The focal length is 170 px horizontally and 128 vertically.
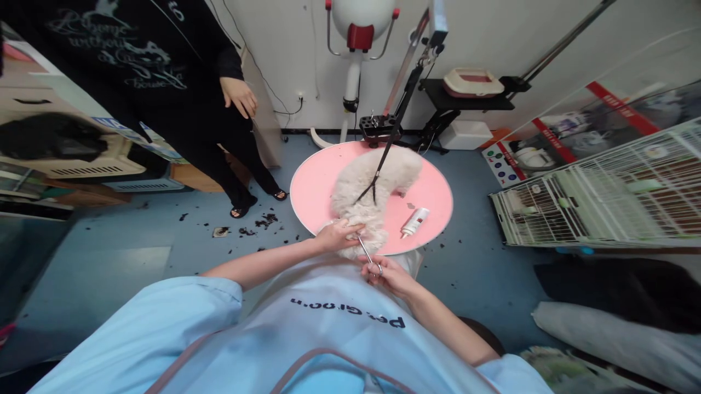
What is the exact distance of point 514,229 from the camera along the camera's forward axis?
5.206 feet

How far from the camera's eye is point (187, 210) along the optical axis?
5.193 ft

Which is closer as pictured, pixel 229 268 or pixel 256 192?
pixel 229 268

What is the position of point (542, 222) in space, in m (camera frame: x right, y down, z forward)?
(2.017, 0.308, 1.766)

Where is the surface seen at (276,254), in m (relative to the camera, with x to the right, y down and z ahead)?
(-0.148, 0.152, 0.364)

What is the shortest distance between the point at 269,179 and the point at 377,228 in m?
1.224

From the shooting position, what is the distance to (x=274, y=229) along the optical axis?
1.516 metres

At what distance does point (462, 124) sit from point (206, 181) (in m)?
2.633

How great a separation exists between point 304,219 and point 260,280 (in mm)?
379

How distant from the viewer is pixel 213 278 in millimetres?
272

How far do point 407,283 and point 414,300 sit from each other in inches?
1.80

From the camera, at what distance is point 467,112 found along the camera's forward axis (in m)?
1.723

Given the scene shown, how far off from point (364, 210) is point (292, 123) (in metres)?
1.741

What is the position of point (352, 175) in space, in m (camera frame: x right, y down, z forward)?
(0.017, -0.095, 0.495)

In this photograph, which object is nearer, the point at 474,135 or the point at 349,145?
the point at 349,145

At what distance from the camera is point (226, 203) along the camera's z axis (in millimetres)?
1617

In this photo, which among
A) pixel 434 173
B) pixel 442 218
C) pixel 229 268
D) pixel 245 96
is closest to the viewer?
pixel 229 268

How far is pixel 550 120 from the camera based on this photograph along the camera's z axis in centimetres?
150.3

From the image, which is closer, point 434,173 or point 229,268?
point 229,268

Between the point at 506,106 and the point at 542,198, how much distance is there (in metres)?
1.076

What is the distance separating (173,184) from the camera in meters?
1.429

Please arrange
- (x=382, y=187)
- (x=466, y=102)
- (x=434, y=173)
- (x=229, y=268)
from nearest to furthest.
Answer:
(x=229, y=268), (x=382, y=187), (x=434, y=173), (x=466, y=102)

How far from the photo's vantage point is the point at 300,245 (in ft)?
1.324
